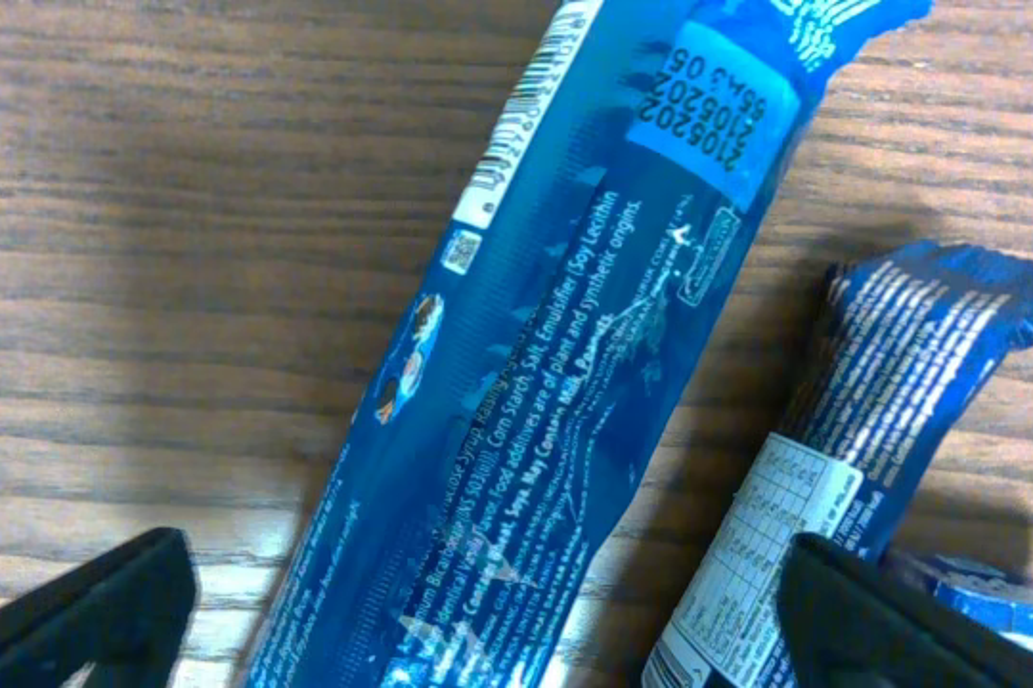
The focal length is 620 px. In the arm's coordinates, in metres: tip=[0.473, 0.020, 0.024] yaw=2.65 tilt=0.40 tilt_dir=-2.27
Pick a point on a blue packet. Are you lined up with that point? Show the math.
Blue packet: at (1026, 610)
Where the gripper would land: (474, 564)
Offset right in the image ≈ 0.103 m
Offset up in the image ≈ -0.016 m
Image right, in the arm's axes = (cos(yaw), sin(yaw)) = (cos(2.65), sin(2.65)) = (-0.882, 0.472)
Image up, in the arm's axes = (-sin(yaw), cos(yaw)) = (-0.472, -0.882)
Move = offset right × image right + offset up × image up = 0.103 × (-0.882, 0.472) + (-0.016) × (-0.472, -0.882) = (-0.083, 0.063) m
New position = tip + move = (0.473, 0.020) + (-0.083, 0.063) = (0.390, 0.083) m
Length of the move = √((-0.083)² + 0.063²) = 0.104 m
Lined up (within 0.02 m)? 0.104 ≥ 0.02, so no
